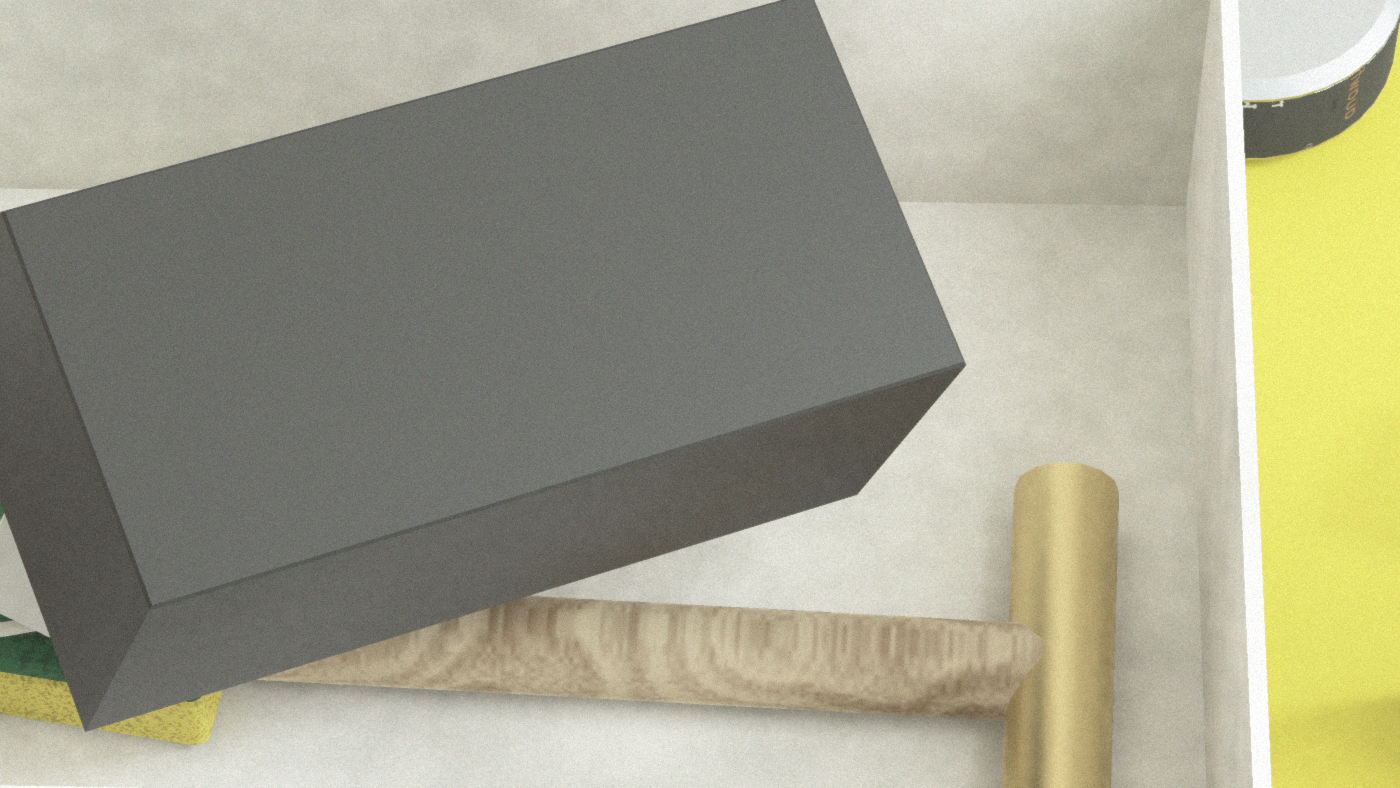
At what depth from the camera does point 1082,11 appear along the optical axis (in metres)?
1.453

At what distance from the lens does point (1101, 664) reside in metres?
1.417

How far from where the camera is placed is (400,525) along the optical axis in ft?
4.190

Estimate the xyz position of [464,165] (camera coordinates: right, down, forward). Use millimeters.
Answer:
(-54, -53, 1312)

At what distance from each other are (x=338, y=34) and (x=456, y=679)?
0.173 meters

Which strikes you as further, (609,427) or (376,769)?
(376,769)

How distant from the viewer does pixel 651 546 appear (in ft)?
4.526

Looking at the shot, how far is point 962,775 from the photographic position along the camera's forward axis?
142.4 centimetres

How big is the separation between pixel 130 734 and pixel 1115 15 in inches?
12.22

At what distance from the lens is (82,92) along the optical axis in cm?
149.0

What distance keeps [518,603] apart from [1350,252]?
0.255 metres

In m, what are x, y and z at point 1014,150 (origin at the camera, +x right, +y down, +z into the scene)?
(0.083, -0.064, 1.503)

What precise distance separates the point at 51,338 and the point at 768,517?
0.688 ft

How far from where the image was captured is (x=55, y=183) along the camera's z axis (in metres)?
1.524

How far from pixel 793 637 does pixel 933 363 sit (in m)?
0.119

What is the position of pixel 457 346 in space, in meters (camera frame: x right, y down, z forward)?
(-0.055, -0.011, 1.296)

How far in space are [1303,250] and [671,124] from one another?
0.833 feet

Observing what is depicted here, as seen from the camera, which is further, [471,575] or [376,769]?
[376,769]

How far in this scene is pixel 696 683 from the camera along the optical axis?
1.418 m

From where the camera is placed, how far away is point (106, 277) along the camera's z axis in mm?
1280

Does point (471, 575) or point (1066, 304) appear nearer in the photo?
point (471, 575)
